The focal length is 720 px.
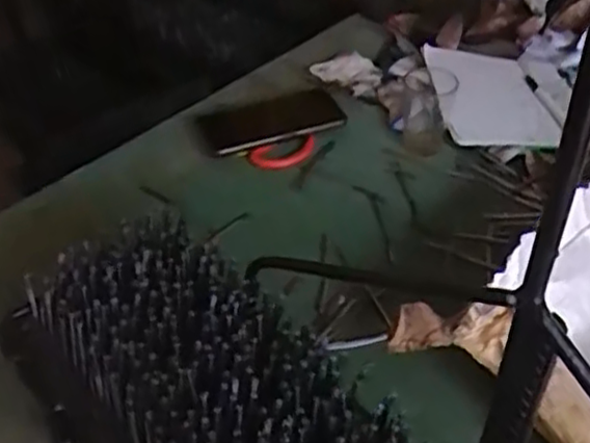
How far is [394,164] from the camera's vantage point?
2.598ft

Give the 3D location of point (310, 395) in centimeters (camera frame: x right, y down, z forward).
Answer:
(0.8, 9.7, 40.2)

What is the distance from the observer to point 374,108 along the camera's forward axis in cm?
87.2

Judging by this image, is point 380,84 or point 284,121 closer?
point 284,121

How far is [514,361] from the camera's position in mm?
330

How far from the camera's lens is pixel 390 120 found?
0.84 metres

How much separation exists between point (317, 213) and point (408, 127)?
178 mm

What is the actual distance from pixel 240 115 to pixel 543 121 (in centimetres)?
34.6

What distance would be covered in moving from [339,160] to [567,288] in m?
0.29

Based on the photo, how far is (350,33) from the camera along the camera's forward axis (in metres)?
1.03

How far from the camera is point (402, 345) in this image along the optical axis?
21.82 inches

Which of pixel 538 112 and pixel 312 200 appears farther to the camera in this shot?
pixel 538 112

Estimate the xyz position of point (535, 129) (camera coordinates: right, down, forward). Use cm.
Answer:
(26.9, -10.3, 79.8)

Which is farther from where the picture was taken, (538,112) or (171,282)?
(538,112)

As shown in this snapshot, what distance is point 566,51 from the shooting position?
3.198 feet

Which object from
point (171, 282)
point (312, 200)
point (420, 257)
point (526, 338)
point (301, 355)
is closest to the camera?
point (526, 338)

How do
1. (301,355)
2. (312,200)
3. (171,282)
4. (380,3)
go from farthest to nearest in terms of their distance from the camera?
(380,3) > (312,200) > (171,282) > (301,355)

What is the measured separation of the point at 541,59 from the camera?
918mm

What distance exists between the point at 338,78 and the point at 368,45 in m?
0.12

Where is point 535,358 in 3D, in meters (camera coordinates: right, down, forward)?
(0.108, 0.061, 0.320)

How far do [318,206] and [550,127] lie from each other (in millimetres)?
290

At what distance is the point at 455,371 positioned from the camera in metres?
0.53

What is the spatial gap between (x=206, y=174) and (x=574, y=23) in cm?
57.8
